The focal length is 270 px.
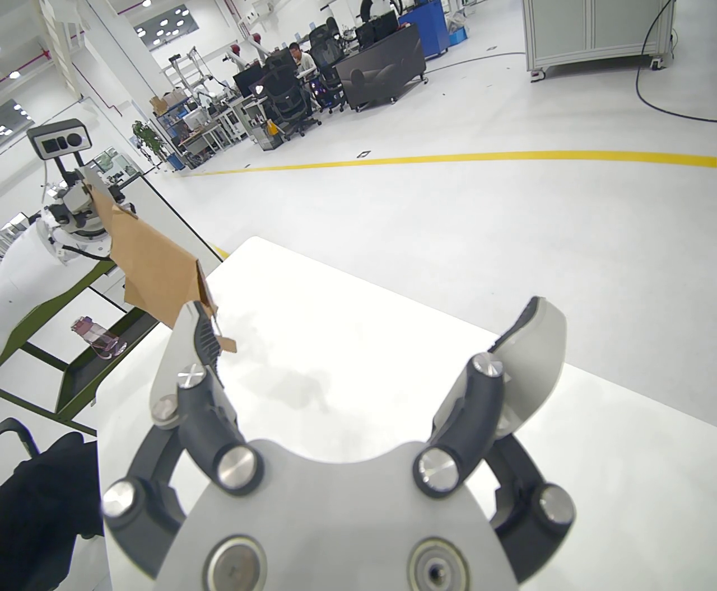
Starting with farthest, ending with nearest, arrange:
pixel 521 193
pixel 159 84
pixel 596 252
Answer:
pixel 159 84, pixel 521 193, pixel 596 252

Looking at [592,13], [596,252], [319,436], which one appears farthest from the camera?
[592,13]

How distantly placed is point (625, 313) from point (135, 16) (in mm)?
7831

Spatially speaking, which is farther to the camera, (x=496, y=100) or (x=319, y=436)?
(x=496, y=100)

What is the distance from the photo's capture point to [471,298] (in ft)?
3.605

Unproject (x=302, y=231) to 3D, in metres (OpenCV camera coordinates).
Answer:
(-0.367, -0.357, 1.956)

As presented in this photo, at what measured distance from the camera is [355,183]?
2.159 meters

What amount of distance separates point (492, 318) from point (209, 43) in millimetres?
7444

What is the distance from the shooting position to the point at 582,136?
147.2 centimetres

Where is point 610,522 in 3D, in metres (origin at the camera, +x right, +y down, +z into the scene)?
(0.213, 0.200, 0.185)

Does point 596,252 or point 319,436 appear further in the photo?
point 596,252

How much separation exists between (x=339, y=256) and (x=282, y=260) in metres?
0.973

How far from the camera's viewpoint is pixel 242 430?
39.5cm

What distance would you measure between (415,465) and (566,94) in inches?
108.06

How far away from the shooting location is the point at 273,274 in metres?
0.631

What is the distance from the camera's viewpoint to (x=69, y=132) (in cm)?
31.7

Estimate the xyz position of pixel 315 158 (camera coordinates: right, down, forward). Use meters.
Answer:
(-0.399, -1.282, 2.805)

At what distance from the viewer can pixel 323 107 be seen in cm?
373.0

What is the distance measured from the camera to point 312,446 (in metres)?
0.338

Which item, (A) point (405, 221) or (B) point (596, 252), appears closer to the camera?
(B) point (596, 252)

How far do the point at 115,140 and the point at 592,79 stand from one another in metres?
6.640

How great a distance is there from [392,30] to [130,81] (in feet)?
13.502

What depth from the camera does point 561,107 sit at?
174.5cm
